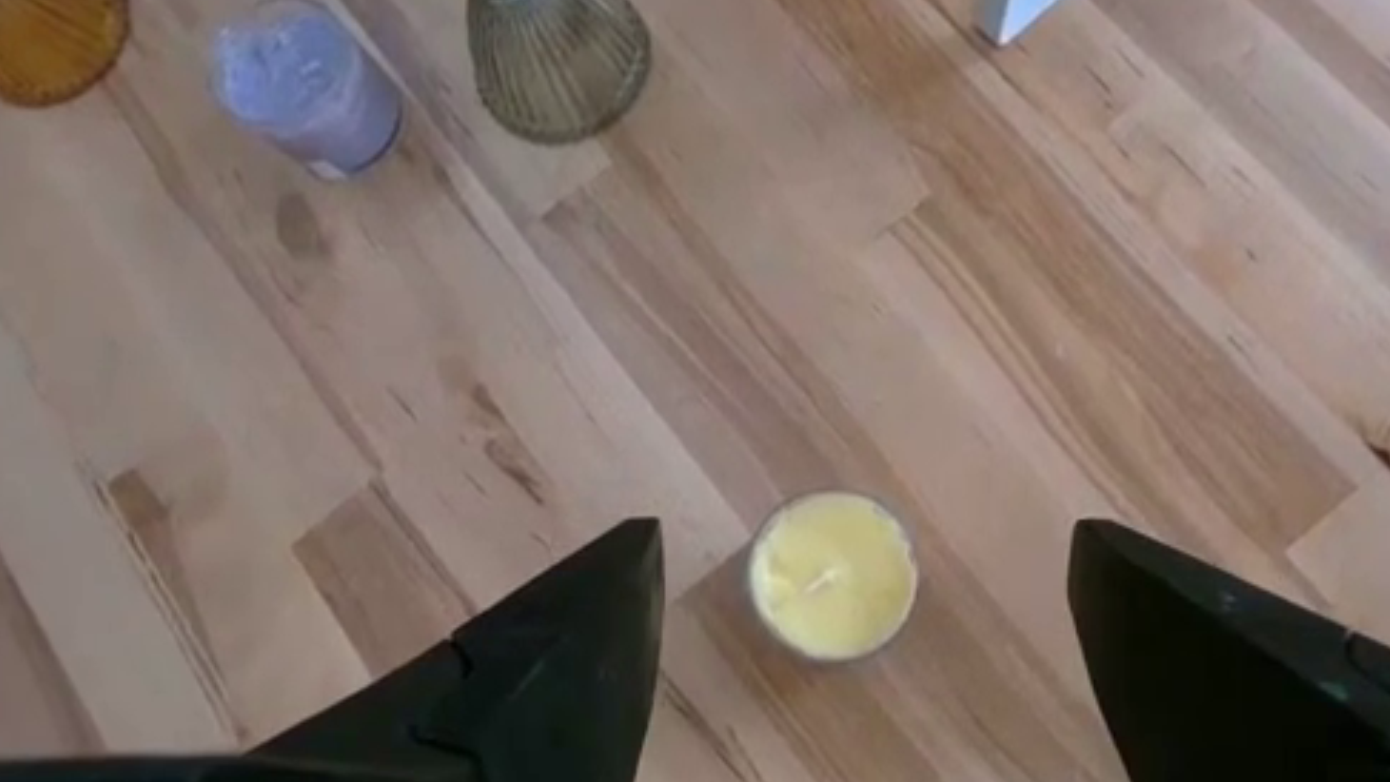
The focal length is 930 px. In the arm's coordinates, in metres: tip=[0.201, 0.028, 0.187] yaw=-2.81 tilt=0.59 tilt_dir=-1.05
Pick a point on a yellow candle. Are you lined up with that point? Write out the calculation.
Yellow candle: at (832, 575)
Where the gripper would land: (906, 584)
Offset right in the picture ≈ -0.022 m
Offset up in the picture ≈ 0.002 m
Picture right, in the arm's axes = (cos(yaw), sin(yaw)) = (cos(-2.81), sin(-2.81)) = (-0.946, -0.326)
Picture up, in the arm's axes = (-sin(yaw), cos(yaw)) = (0.326, -0.946)
Move = offset right × picture right + offset up × picture up = -0.022 × (-0.946, -0.326) + 0.002 × (0.326, -0.946) = (0.021, 0.005) m
New position = tip + move = (0.201, 0.028) + (0.021, 0.005) = (0.222, 0.033) m
Distance to move = √(0.021² + 0.005²) = 0.022 m
Lined up (within 0.02 m)? 0.022 ≥ 0.02, so no
